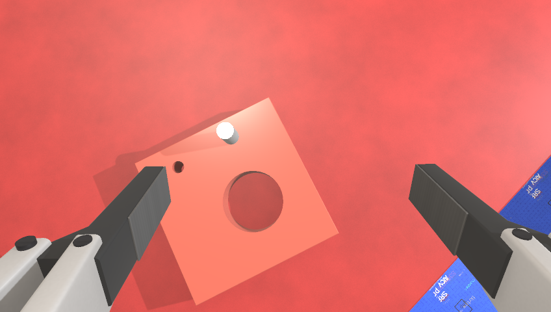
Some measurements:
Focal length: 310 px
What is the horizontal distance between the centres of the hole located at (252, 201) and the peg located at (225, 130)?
about 6cm
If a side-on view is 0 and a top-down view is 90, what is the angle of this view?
about 82 degrees
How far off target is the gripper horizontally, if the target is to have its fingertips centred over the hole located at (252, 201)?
about 3cm
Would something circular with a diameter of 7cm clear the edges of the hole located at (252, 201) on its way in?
no
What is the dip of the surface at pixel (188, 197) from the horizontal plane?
about 0 degrees
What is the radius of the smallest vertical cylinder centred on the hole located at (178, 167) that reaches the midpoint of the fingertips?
about 10cm
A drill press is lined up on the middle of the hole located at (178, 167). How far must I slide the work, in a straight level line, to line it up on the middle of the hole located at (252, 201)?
about 7cm
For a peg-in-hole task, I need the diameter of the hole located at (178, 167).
about 1cm
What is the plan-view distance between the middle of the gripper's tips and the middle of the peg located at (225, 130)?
about 7cm
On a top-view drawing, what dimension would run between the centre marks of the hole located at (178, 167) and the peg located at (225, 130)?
about 5cm
